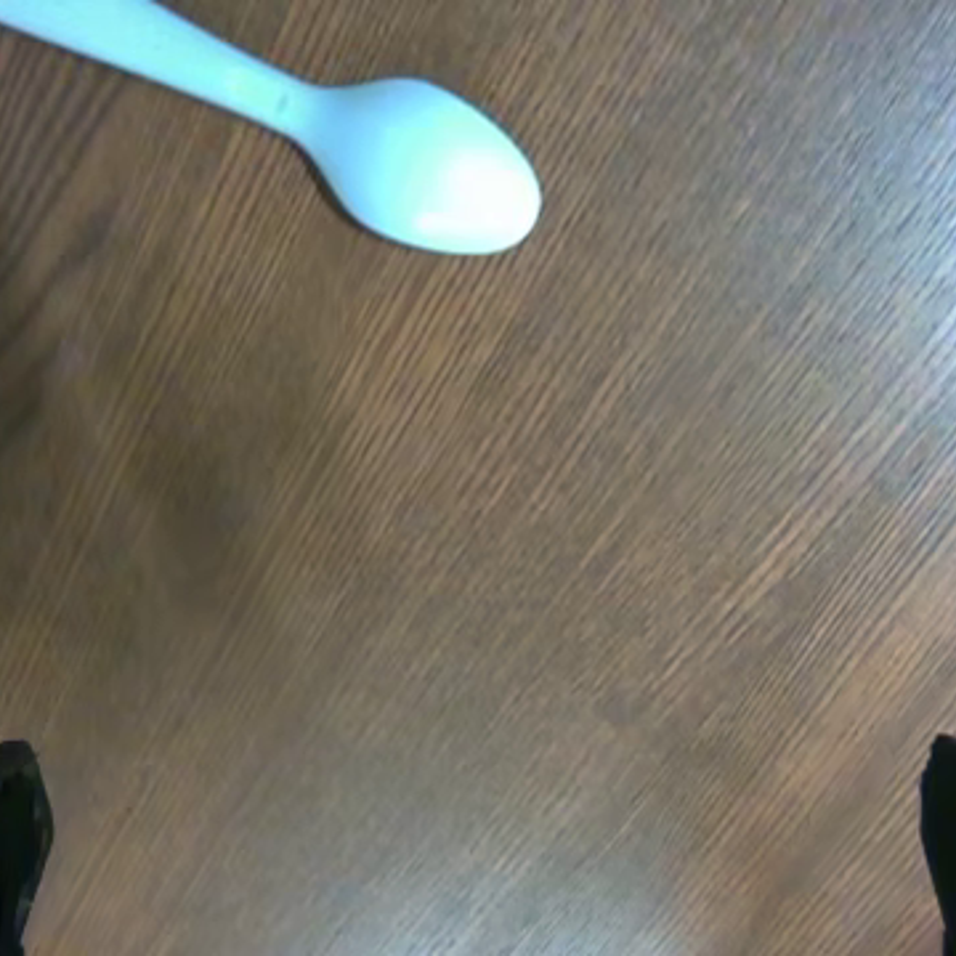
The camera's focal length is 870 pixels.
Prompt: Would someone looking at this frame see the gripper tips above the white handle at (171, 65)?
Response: No.

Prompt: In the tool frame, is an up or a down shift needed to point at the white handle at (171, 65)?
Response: You'd move up.

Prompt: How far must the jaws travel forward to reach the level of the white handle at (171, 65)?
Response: 144 millimetres or so.

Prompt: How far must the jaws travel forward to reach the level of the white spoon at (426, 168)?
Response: 129 millimetres or so.

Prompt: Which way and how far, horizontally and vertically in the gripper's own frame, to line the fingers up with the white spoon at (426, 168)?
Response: Move 9 millimetres to the left and 54 millimetres up.

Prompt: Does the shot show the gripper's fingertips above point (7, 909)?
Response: Yes.

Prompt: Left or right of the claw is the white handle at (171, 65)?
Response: Left for the white handle at (171, 65).

